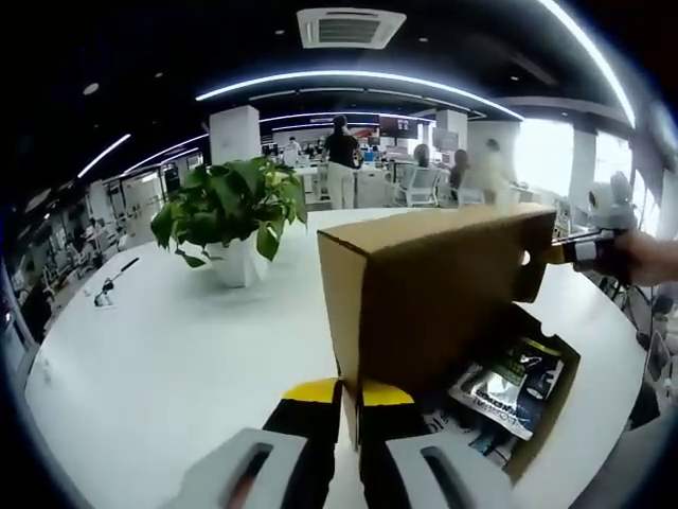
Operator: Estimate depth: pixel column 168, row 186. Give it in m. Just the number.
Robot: 3.76
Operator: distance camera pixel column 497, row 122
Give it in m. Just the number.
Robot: 3.36
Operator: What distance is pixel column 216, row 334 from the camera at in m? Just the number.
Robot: 0.36
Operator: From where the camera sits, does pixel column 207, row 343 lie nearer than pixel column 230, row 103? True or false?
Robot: true
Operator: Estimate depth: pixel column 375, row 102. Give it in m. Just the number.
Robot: 4.20
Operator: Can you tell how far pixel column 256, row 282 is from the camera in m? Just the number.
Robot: 0.51
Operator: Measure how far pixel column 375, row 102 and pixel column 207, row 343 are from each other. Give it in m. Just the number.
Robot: 5.90
